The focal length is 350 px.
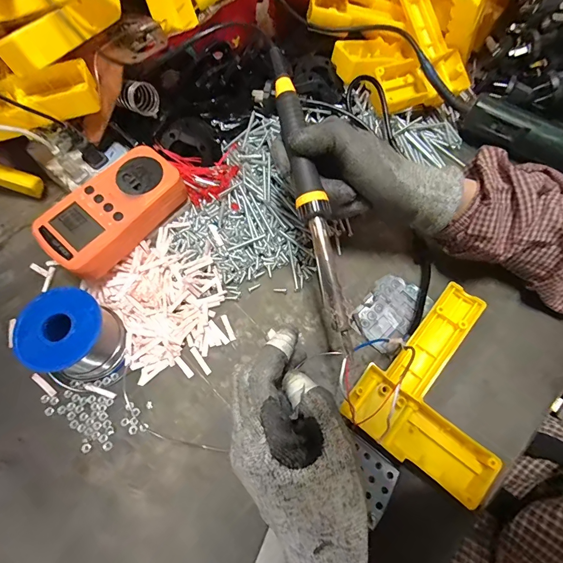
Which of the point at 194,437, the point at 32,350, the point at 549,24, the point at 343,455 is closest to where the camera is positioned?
the point at 343,455

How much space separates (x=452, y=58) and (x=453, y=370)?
355 mm

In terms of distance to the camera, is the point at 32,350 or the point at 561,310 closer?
the point at 32,350

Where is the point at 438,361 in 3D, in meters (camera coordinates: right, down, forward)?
(0.130, 0.066, 0.288)

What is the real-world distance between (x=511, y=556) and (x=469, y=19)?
19.54 inches

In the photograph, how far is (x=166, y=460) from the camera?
0.290 meters

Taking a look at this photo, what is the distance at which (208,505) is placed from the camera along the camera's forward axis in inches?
10.98

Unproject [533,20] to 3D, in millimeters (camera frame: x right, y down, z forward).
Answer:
(282, -292, 388)

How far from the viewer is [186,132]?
360 millimetres

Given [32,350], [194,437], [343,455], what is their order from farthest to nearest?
[194,437] > [32,350] > [343,455]

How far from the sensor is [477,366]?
0.309 metres

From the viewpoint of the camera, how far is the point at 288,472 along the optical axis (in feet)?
0.614

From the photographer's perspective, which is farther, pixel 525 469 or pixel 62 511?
pixel 525 469

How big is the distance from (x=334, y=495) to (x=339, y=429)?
0.034 metres

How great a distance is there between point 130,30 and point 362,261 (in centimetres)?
33.0

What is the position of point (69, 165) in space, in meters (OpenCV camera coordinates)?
(-0.208, -0.114, 0.341)

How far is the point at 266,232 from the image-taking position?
35.3 centimetres

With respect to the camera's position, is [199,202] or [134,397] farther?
[199,202]

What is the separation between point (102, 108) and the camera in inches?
13.30

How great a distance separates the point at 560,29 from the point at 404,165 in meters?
0.281

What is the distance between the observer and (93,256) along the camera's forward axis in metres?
0.288

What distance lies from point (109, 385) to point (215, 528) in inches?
5.76

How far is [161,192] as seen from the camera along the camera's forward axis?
313 mm
